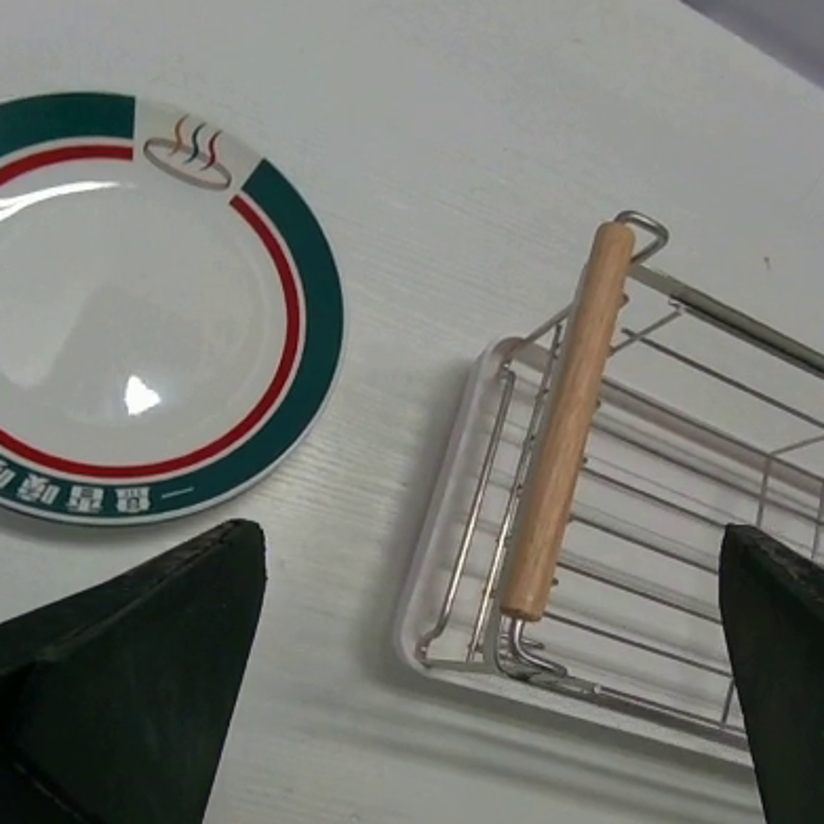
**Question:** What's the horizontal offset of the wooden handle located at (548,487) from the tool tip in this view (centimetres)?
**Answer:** Right 1.5 centimetres

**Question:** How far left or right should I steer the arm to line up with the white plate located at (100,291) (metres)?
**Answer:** Left 0.188 metres

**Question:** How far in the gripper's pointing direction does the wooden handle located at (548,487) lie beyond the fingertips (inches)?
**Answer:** 3.0 inches

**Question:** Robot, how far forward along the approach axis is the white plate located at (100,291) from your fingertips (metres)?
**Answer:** 0.212 metres

